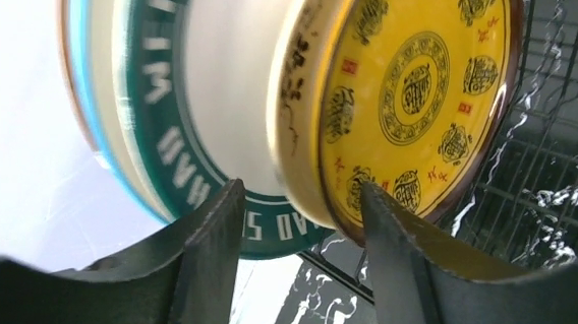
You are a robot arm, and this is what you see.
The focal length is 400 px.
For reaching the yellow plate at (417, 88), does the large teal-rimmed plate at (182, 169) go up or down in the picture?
up
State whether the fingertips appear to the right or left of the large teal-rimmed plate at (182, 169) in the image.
right
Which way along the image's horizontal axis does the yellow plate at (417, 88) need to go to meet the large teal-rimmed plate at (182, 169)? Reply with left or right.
left
